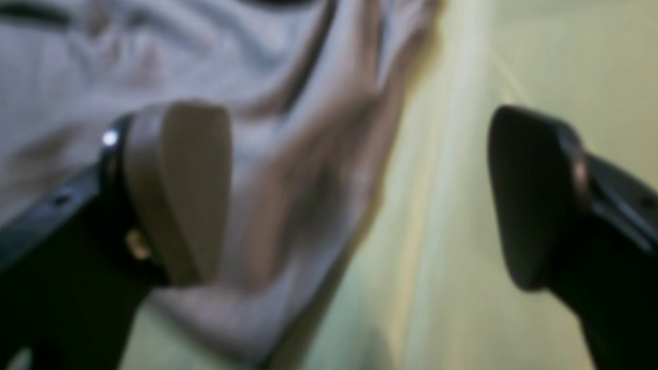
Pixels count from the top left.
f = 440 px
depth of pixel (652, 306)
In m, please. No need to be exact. 0.06 meters
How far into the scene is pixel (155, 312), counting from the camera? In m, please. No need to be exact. 0.22 meters
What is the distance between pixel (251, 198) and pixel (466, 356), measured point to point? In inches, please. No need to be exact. 5 inches
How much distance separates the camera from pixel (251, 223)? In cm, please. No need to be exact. 23 centimeters
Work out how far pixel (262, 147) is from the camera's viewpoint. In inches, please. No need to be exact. 10 inches
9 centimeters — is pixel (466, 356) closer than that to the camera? No
